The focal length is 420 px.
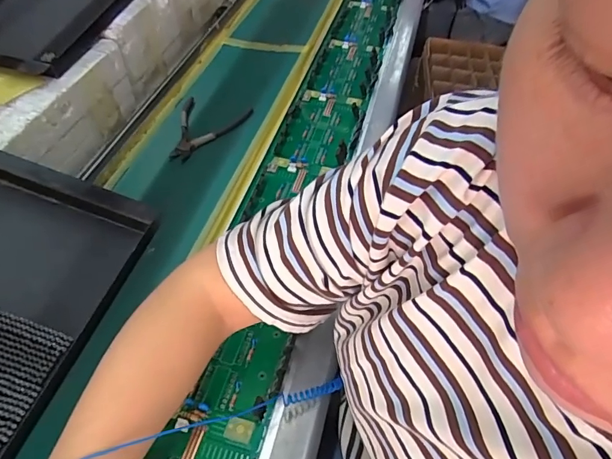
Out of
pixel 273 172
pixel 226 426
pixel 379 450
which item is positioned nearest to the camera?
pixel 379 450

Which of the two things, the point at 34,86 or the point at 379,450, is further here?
the point at 34,86

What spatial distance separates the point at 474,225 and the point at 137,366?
254mm

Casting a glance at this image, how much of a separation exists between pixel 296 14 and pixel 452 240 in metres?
0.84

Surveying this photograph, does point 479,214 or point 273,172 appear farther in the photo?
point 273,172

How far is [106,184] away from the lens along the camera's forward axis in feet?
1.92

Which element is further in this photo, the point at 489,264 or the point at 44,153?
the point at 44,153

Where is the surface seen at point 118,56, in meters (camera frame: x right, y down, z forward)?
(-0.311, -0.287, 0.704)

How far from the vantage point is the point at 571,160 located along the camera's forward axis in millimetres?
84

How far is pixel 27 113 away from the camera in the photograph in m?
0.58

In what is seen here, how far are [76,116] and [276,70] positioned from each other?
1.125 feet

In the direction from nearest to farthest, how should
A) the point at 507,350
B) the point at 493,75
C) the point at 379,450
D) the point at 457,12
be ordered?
the point at 507,350 → the point at 379,450 → the point at 493,75 → the point at 457,12

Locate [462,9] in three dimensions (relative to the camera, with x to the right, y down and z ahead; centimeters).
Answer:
(46.3, -65.4, 126.0)

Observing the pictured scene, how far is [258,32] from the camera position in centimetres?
89.0

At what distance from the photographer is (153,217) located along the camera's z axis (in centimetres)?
51.8

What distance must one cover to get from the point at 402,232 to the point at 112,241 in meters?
0.39

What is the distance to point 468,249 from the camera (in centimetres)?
24.1

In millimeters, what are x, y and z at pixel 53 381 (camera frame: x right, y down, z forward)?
(-235, 142, 395)

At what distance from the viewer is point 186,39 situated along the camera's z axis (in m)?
0.92

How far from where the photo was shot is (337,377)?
1.373 ft

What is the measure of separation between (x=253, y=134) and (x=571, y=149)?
60.4cm

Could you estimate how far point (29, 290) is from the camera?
0.47 meters
